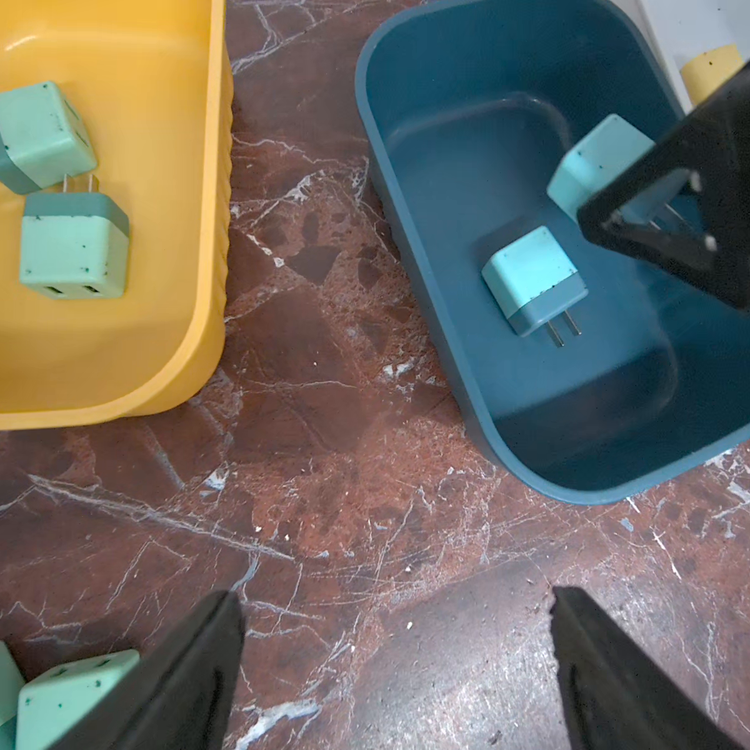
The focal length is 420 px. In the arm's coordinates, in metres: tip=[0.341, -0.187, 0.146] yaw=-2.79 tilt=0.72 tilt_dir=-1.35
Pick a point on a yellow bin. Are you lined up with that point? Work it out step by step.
Yellow bin: pixel (212, 194)
Where the gripper would land if it went straight down: (365, 538)
Gap right in the picture ≈ -0.073 m
Gap up in the picture ≈ 0.142 m
Picture right, in the arm's axes = (cos(yaw), sin(yaw)) = (cos(-2.79), sin(-2.79)) = (-0.939, -0.344)
Picture up, in the arm's axes = (-sin(yaw), cos(yaw)) = (0.344, -0.939)
Move = gap right * picture right + gap up * picture up = -0.073 * (-0.939, -0.344) + 0.142 * (0.344, -0.939) = (0.117, -0.108) m
New position = tip + move = (0.341, -0.187) + (0.117, -0.108) = (0.458, -0.295) m
Distance to move = sqrt(0.117^2 + (-0.108)^2) = 0.159 m
Lined up (within 0.02 m)? 0.159 >= 0.02, so no
